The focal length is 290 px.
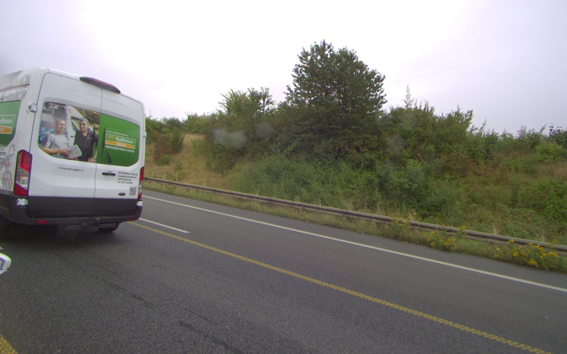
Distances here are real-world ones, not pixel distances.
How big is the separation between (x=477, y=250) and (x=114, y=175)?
35.9 ft

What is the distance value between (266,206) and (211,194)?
377 cm

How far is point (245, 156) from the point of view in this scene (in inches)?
1028

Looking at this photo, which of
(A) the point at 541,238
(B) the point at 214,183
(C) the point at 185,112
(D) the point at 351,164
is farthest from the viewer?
(C) the point at 185,112

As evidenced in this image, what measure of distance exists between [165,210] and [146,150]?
18.2ft

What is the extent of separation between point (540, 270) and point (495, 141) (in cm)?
1238

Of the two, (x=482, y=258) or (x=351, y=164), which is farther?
(x=351, y=164)

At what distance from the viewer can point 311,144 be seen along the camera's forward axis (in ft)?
70.1

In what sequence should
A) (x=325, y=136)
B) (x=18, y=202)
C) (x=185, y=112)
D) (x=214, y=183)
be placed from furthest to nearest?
(x=185, y=112) > (x=214, y=183) > (x=325, y=136) > (x=18, y=202)

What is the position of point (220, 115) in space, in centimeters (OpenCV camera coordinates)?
(-754, -784, 3396)

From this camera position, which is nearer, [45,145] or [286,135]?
[45,145]

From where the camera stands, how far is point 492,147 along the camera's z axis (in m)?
18.3

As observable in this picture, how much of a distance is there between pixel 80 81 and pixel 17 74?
47.9 inches

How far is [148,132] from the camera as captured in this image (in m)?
5.51

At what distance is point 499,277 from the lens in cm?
692

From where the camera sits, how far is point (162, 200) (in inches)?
544

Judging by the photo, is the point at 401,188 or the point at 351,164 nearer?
the point at 401,188

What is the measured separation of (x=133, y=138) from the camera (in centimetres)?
522

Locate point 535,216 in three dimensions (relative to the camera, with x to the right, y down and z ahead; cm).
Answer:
(1153, 142, 1342)

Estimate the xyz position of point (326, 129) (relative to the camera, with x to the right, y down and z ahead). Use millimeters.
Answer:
(3187, -4062, 22154)

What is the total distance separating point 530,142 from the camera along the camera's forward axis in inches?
692

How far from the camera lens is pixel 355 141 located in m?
23.3

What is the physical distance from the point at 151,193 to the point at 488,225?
13020mm
